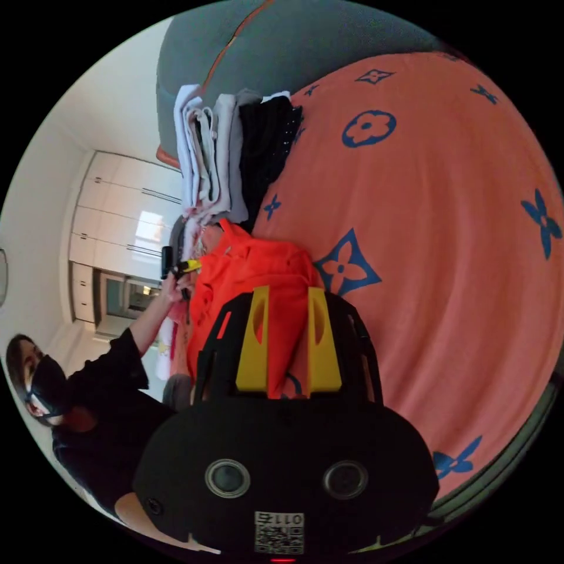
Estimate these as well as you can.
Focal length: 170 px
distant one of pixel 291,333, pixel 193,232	Pixel 193,232.
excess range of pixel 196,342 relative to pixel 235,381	43.8 centimetres.
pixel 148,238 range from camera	191.4 centimetres.
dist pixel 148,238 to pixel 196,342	234.1 centimetres.
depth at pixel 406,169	9.5 centimetres.
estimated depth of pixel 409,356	8.3 centimetres.
